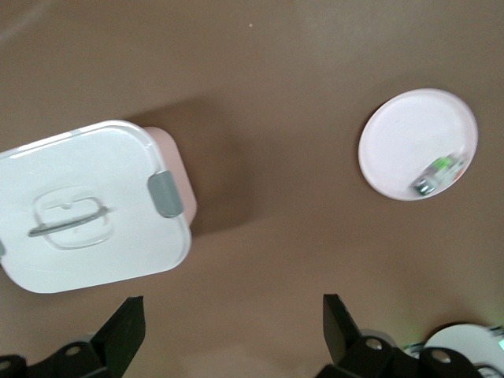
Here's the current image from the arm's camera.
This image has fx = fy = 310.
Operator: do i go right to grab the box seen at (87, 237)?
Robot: no
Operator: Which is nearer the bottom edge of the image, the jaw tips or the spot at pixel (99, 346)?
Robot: the spot at pixel (99, 346)
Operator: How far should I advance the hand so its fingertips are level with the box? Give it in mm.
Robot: roughly 305 millimetres
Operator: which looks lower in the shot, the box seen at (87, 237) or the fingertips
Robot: the fingertips
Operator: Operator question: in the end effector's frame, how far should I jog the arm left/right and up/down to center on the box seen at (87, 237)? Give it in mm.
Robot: 244 millimetres left / 49 millimetres down
